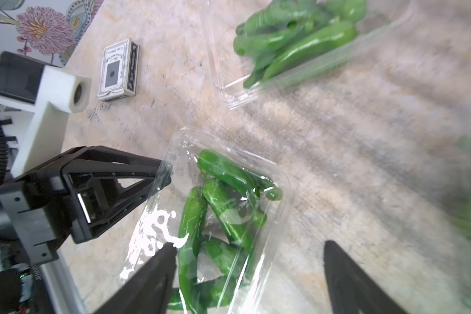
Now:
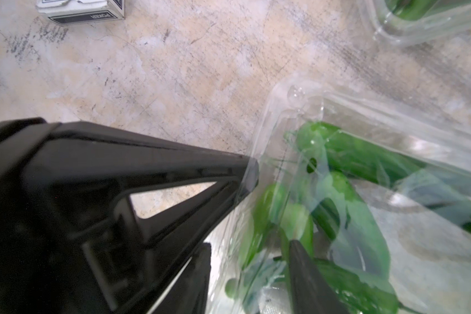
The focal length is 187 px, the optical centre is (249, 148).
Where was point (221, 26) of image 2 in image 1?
[179, 94]
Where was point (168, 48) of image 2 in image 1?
[153, 110]
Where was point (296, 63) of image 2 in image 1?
[216, 113]
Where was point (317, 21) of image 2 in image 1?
[229, 86]
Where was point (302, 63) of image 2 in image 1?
[219, 113]
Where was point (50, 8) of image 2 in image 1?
[102, 96]
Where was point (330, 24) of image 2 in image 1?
[236, 87]
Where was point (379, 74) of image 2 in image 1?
[264, 116]
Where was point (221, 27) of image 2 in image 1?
[179, 95]
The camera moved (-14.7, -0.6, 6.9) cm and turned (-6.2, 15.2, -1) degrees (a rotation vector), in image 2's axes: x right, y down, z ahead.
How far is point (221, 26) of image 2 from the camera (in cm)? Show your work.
Match in image 1: (179, 94)
Lens distortion: small, but non-square pixels can throw off triangulation
Depth ≈ 16.3 cm
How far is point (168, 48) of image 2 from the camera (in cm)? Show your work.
Match in image 1: (153, 110)
Lens distortion: small, but non-square pixels can throw off triangulation
Depth ≈ 16.5 cm
